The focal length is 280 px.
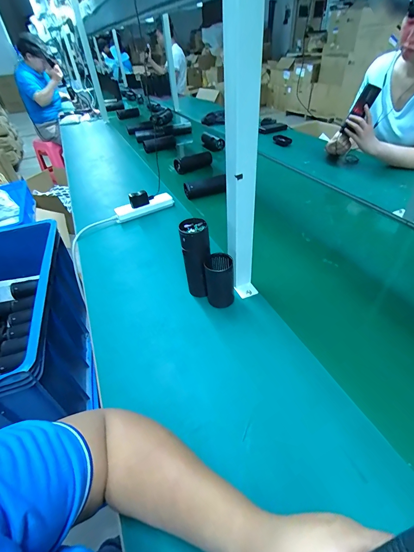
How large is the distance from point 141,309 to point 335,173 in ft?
3.010

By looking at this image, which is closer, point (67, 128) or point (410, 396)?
point (410, 396)

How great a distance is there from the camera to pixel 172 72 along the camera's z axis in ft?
6.661

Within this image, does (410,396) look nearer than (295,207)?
Yes

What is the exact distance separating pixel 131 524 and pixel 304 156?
1.286 m

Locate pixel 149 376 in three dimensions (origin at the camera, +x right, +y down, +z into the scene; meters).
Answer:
(-0.097, 0.170, 0.467)

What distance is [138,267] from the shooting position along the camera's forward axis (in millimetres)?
672

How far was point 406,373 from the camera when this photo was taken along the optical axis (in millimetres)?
694

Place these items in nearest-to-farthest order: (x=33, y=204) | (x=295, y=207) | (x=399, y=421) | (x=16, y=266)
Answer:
(x=399, y=421) → (x=16, y=266) → (x=295, y=207) → (x=33, y=204)

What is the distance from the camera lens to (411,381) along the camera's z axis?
0.682 metres

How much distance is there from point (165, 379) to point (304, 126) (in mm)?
2052

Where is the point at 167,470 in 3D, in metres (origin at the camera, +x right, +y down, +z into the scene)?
(-0.039, 0.193, 0.274)

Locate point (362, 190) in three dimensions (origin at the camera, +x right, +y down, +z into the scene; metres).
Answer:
(0.520, -0.286, 0.921)

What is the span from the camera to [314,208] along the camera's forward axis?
118.6 cm

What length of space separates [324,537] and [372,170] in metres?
1.220

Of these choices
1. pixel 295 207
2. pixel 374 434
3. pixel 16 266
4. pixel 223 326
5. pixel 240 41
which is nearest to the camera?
pixel 240 41

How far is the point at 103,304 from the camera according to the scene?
0.616 metres

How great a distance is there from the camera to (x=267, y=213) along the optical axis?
1.210 metres

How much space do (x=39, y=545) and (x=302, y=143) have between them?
4.983 feet

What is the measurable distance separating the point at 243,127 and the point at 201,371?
38.3cm

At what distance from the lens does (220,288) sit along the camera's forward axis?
21.55 inches

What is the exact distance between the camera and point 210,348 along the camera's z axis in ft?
1.603

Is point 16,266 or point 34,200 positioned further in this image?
point 34,200
